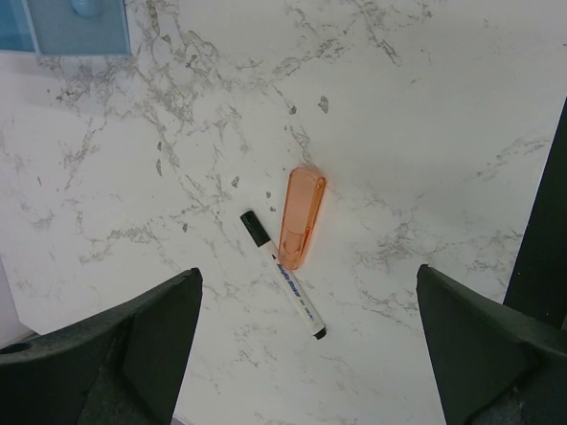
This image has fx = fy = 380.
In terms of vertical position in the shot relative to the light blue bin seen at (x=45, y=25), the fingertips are further down.
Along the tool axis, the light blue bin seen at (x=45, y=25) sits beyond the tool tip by 0.199 m.
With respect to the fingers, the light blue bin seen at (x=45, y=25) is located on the left.
